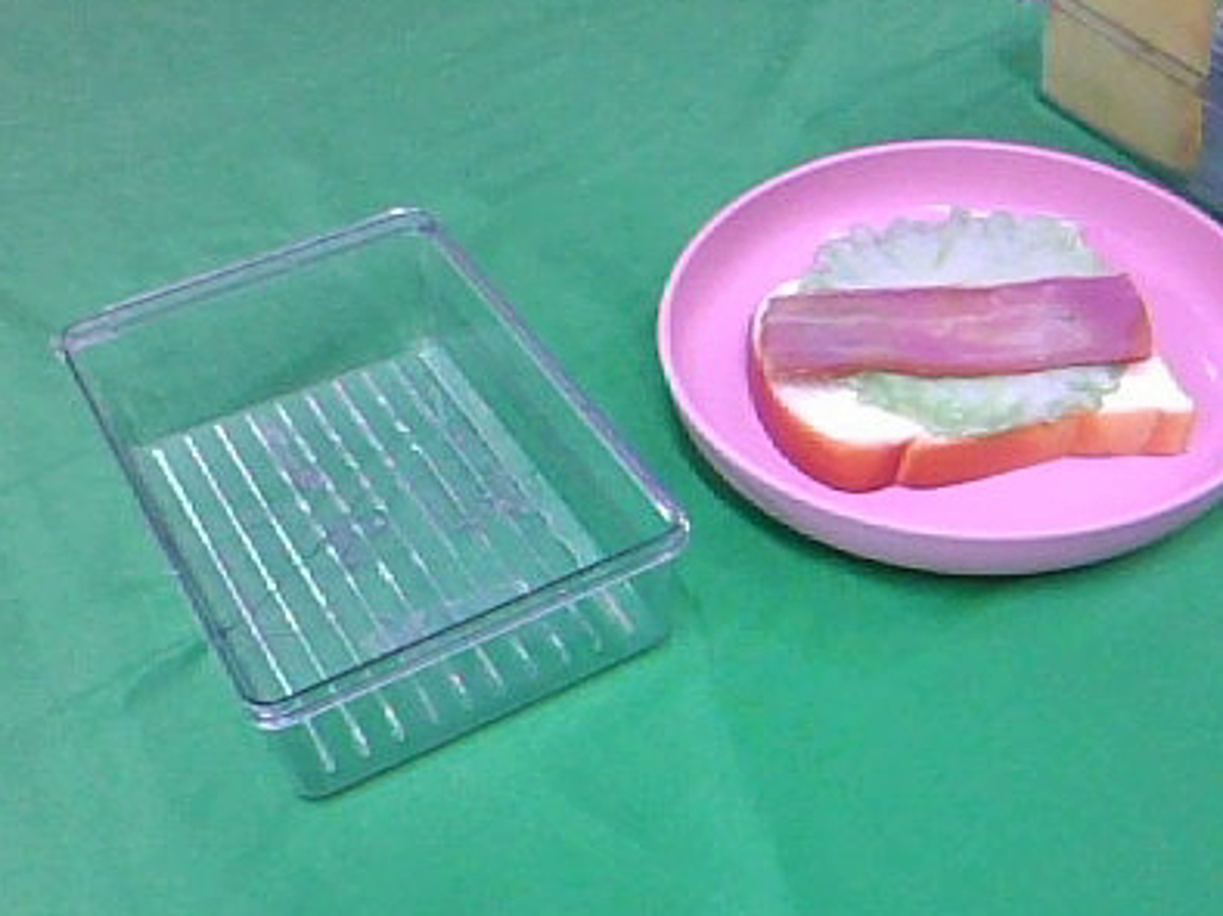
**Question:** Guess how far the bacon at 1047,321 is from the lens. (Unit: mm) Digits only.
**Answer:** 512

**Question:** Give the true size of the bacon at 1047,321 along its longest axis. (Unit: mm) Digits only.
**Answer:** 127

